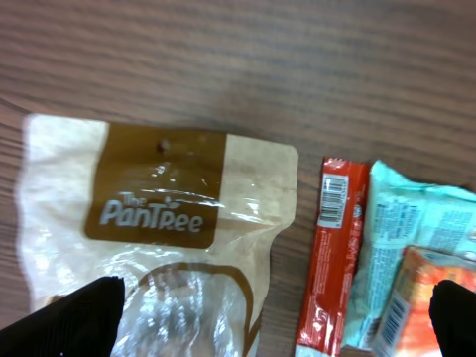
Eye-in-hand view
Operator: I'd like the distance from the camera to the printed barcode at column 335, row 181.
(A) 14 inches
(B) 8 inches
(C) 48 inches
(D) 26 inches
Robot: (B)
